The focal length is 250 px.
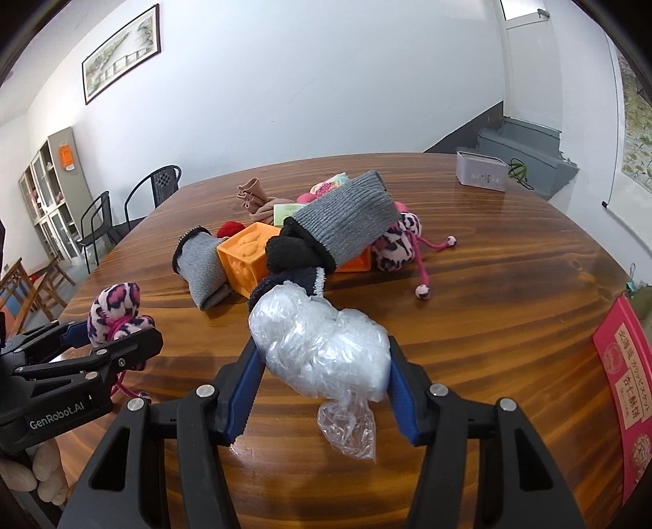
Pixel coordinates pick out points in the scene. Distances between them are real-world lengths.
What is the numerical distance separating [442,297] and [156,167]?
8.168 feet

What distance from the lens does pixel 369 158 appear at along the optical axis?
2.083 ft

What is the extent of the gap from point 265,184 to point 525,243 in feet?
1.72

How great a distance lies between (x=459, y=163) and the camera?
43.3cm

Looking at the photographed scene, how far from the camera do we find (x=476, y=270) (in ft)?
0.74

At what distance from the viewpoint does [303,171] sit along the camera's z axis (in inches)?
23.05

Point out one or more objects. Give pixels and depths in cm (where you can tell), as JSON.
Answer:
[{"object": "grey box", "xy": [481, 171], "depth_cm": 39.3}, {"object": "crumpled clear plastic bag", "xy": [318, 342]}, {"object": "pink carton", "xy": [628, 391]}]

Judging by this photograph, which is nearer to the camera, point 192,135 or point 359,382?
point 359,382

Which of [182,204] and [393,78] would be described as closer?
[182,204]

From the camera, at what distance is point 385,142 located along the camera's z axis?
5.354 ft

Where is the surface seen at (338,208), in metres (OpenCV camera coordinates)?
(0.013, -0.049, 0.173)

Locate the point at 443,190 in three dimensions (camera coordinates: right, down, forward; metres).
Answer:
(0.229, -0.164, 0.408)

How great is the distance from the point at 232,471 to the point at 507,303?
255mm

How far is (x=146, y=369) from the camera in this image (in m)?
0.17

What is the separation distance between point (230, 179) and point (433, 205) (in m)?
0.56

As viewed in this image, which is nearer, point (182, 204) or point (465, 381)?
point (465, 381)

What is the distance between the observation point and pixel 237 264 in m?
0.21

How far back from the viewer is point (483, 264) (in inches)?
9.06
